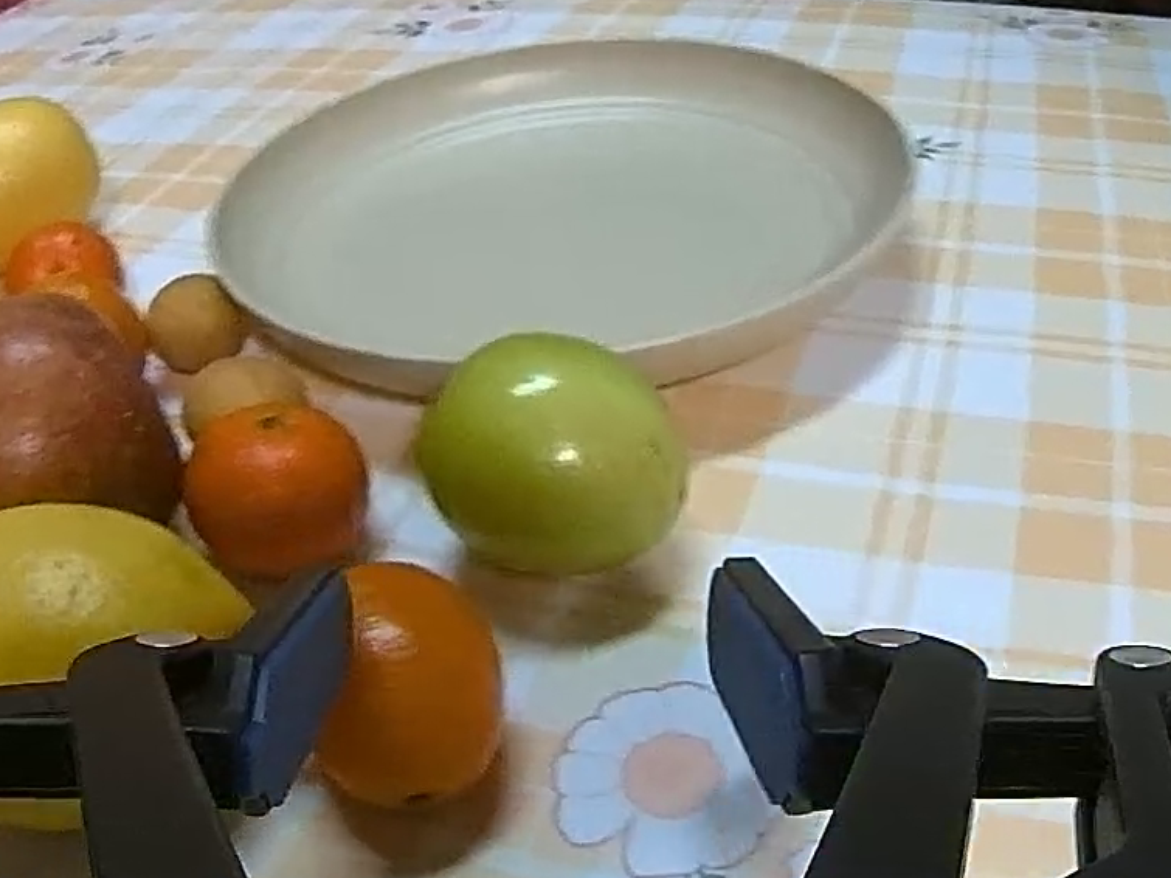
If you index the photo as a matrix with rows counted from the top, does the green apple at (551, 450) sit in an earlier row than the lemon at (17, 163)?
no
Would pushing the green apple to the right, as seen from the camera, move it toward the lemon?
no
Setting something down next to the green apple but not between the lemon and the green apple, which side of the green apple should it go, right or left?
right
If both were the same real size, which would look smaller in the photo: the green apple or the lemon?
the lemon
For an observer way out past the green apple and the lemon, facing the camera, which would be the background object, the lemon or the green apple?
the green apple
